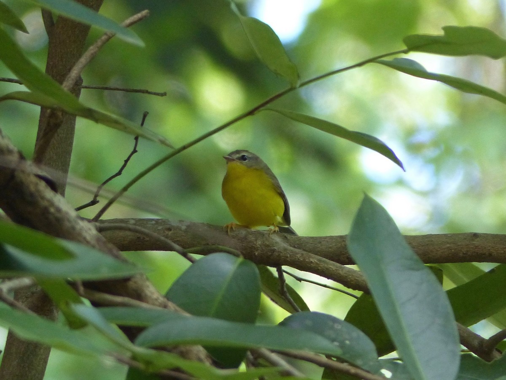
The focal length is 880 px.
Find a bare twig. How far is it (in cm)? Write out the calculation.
Location: (119, 301)
Edge pixels: (82, 294), (188, 314)
Span in pixels = sqrt((188 - 82)^2 + (314 - 294)^2) = 108 px
Real span ≈ 8.6 cm
Depth = focal length * real span / span in pixels = 880 * 8.6 / 108 = 70.1 cm
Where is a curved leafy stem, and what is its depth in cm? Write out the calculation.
Location: (233, 122)
Edge pixels: (94, 215), (405, 48)
Span in pixels = sqrt((405 - 94)^2 + (215 - 48)^2) = 353 px
Real span ≈ 34.3 cm
Depth = focal length * real span / span in pixels = 880 * 34.3 / 353 = 85.5 cm
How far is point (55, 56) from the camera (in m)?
1.171
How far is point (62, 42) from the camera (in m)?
1.165
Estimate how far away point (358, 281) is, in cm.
102.2
